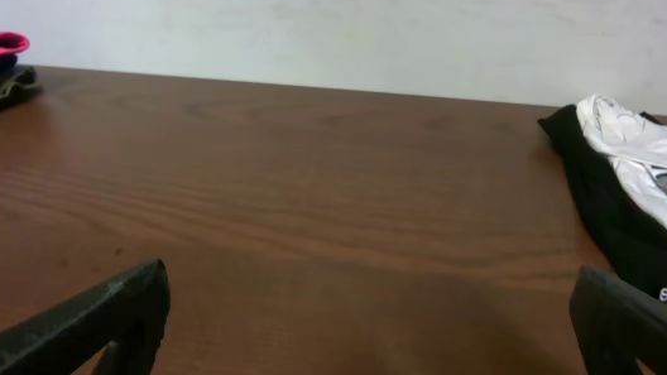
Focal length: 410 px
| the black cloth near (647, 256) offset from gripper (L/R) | Right by 21.4 cm. |
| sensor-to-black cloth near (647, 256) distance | 31.5 cm. |
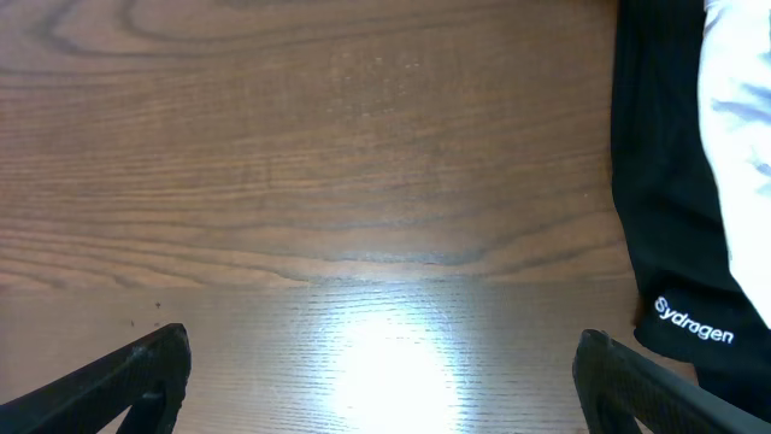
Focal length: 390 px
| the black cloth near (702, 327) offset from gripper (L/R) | Right by 20.3 cm. |
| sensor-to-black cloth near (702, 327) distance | 24.5 cm. |
